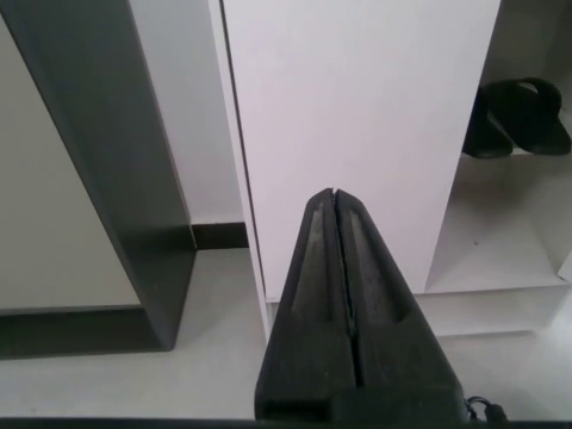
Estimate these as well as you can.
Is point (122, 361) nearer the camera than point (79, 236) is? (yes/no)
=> No
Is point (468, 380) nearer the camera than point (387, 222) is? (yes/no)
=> No
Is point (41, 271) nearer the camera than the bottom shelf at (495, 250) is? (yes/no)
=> Yes
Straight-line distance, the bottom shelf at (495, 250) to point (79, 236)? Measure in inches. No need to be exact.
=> Straight line: 25 inches.
